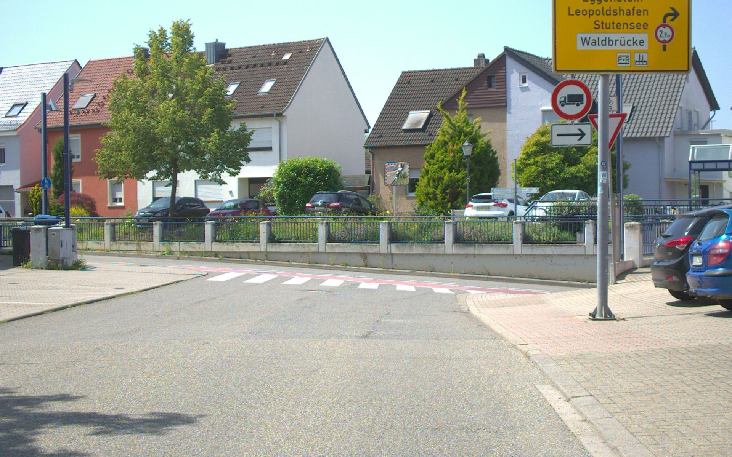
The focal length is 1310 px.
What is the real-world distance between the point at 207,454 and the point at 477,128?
56761 mm

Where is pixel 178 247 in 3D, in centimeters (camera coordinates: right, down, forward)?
(-743, 95, 5255)

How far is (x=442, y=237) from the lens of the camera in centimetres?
4754

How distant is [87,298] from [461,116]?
42.1 m

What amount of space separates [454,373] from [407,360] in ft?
4.06

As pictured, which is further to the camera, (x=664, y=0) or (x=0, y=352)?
(x=664, y=0)

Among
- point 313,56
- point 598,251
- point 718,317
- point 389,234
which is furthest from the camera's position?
point 313,56

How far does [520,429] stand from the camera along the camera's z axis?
911 cm

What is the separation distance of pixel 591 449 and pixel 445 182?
55.7 metres

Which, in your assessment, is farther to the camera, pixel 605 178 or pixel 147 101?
pixel 605 178

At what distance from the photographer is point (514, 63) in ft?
222

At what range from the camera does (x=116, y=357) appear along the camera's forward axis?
13.8 metres

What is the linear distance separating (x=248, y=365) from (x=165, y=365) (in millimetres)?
812

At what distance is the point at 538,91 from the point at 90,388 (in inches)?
2269

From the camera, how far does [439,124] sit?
70895 mm

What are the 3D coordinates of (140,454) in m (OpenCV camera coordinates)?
(-1.36, 1.39, 7.94)

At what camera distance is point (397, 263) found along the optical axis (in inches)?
1898

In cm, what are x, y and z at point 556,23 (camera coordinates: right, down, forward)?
(274, -283, 1857)

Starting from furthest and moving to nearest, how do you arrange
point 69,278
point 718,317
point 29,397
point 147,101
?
point 147,101, point 69,278, point 718,317, point 29,397

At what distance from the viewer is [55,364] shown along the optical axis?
13.2 meters

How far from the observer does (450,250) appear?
155 ft

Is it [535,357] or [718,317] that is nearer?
[535,357]

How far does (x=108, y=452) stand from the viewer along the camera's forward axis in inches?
315
